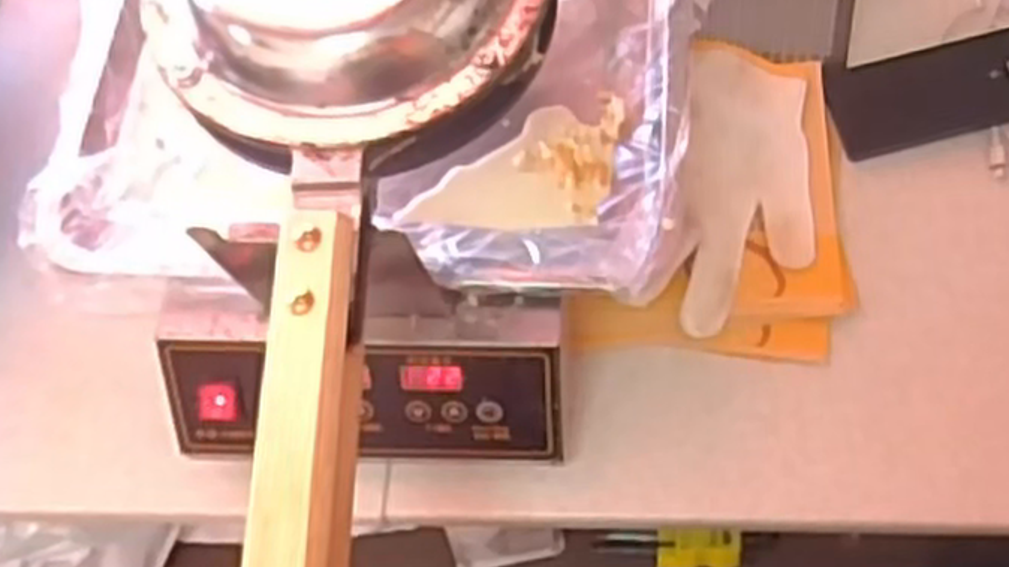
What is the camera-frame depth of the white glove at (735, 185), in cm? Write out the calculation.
Edges: (712, 42), (715, 334)
Actual size across the view ≈ 19.3 cm
Size in pixels = √((715 - 712)² + (334 - 42)²) = 292 px
Focal length ≈ 1110 px
Distance = focal length × actual size / size in pixels = 1110 × 19.3 / 292 = 73.4 cm
